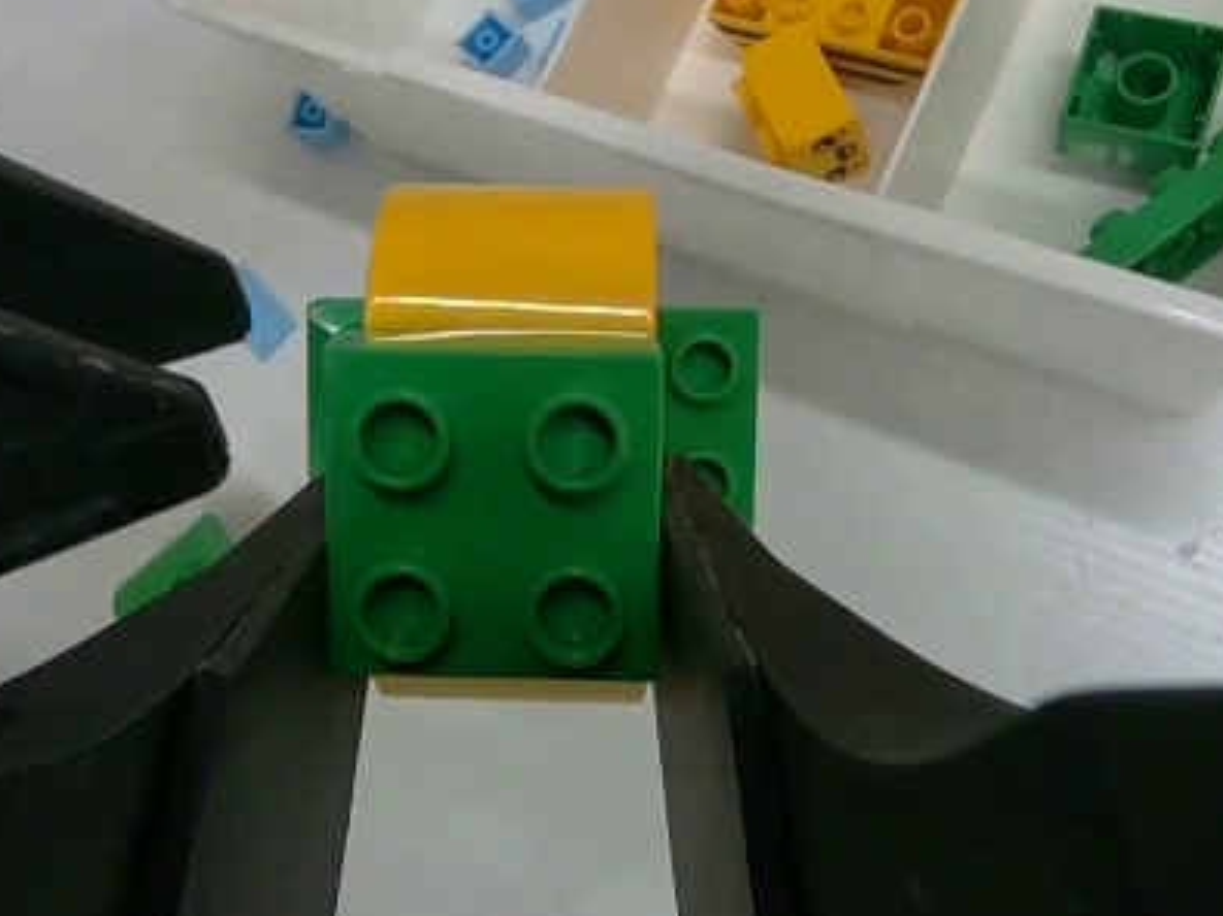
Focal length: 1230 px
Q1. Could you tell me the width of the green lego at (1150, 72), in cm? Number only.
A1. 3.2

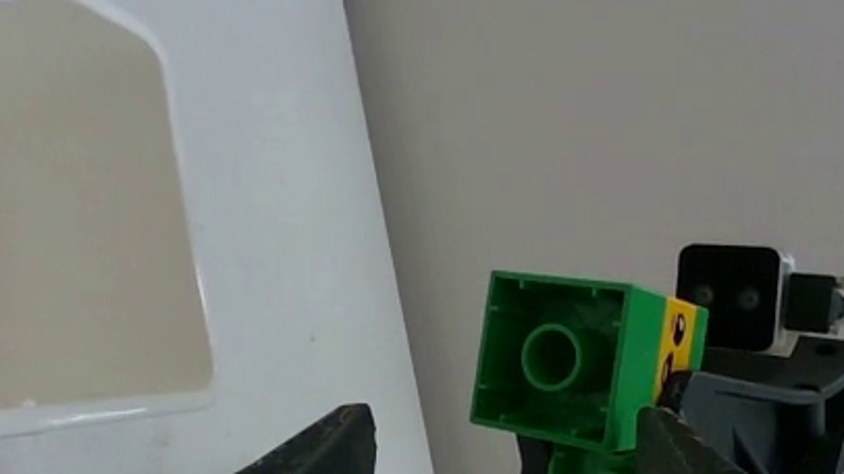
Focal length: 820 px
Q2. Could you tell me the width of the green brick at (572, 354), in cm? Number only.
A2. 3.7

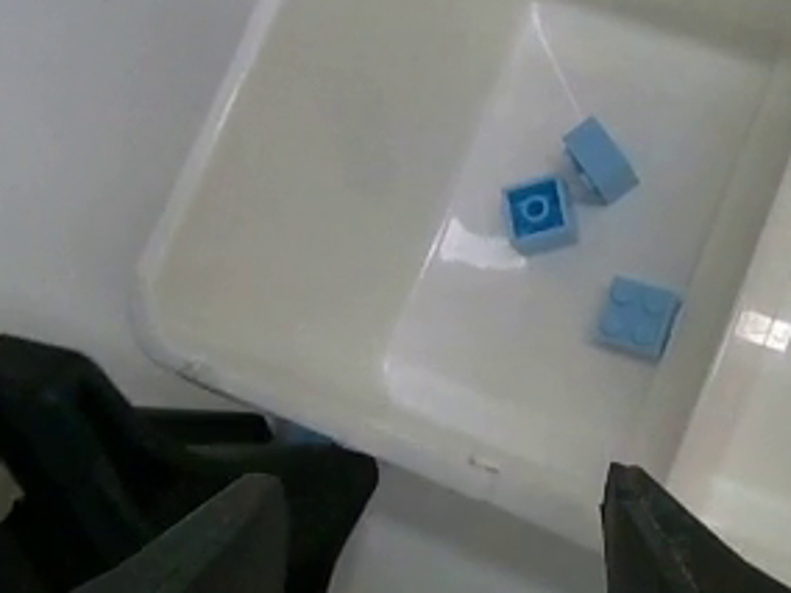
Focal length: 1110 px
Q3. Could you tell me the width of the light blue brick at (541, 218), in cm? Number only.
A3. 1.8

